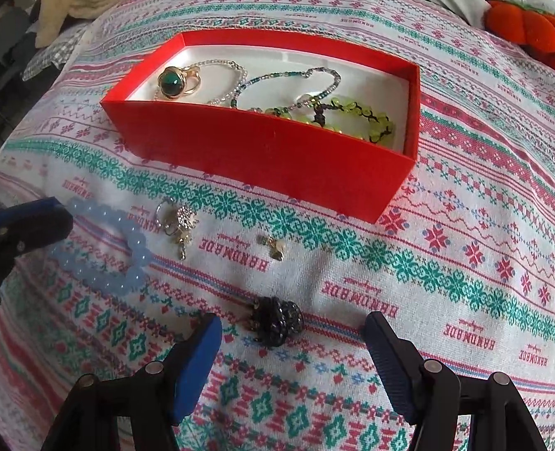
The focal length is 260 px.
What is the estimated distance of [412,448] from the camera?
0.122 feet

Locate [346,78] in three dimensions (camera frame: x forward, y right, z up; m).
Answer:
(0.138, 0.041, 0.094)

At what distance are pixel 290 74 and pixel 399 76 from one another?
7.1 cm

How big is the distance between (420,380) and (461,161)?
6.56 inches

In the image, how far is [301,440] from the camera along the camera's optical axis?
8.4 cm

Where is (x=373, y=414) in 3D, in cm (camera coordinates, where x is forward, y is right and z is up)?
(9.1, 4.5, -9.0)

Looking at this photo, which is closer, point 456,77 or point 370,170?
point 370,170

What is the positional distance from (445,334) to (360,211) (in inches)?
3.29

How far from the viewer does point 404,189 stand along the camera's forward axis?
145mm

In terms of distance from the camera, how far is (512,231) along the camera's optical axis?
12.3 centimetres

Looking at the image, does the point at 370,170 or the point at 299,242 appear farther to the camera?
the point at 299,242

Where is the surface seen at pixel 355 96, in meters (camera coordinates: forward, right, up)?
(0.132, 0.044, 0.078)

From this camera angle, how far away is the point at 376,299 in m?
0.118

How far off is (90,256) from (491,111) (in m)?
0.379

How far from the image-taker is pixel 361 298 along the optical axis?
11.9cm

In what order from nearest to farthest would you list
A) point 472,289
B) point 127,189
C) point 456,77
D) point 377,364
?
point 377,364
point 472,289
point 127,189
point 456,77

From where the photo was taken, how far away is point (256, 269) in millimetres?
130

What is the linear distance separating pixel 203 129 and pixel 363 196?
0.086 m

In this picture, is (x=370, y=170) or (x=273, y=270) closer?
(x=370, y=170)

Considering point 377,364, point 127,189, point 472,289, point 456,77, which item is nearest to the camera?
point 377,364

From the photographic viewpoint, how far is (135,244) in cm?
14.0

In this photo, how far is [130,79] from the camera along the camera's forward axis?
0.440 feet

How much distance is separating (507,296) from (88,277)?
0.880ft
